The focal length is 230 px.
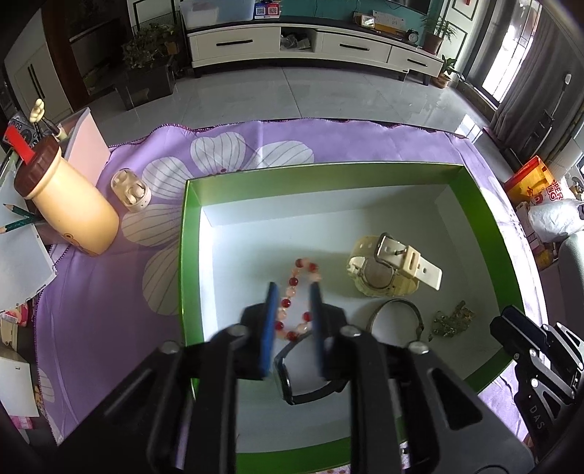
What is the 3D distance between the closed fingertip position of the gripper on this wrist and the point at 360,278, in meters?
0.08

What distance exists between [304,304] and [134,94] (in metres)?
1.60

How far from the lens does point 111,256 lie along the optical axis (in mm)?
188

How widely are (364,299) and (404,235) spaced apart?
0.282 feet

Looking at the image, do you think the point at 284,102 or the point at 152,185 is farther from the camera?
the point at 284,102

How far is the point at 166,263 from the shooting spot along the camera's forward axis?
19.2 cm

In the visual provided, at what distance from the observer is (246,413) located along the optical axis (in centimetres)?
13.5

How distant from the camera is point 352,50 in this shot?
1175 mm

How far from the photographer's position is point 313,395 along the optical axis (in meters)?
0.13

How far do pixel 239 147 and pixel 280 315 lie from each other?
0.21 meters

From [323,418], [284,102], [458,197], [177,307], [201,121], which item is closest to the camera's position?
[323,418]

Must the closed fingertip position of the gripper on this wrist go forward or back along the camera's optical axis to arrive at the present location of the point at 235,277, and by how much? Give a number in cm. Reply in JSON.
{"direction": "forward", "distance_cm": 6.0}

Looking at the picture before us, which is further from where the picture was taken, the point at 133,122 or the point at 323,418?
the point at 133,122

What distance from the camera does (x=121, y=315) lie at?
16.1cm

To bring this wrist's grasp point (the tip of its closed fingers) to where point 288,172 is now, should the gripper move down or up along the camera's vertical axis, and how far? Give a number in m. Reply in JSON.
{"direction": "up", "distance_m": 0.079}

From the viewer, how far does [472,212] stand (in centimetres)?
18.5

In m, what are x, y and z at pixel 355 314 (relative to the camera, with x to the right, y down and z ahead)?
(0.056, 0.073, 0.182)

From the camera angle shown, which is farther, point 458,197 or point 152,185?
point 152,185

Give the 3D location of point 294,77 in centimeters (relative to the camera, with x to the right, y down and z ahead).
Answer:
(1.2, -102.3, 123.3)

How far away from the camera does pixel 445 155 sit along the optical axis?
0.30 metres

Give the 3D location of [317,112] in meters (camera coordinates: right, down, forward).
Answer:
(0.129, -0.616, 1.047)

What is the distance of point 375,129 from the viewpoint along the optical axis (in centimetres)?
31.0

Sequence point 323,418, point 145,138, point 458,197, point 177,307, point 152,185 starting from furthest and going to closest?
point 145,138
point 152,185
point 458,197
point 177,307
point 323,418

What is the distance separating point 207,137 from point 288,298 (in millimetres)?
237

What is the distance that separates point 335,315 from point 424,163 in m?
0.17

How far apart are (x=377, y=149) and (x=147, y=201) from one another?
30.7 cm

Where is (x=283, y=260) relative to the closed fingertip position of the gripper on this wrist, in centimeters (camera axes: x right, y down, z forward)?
(-0.8, -0.8, 7.0)
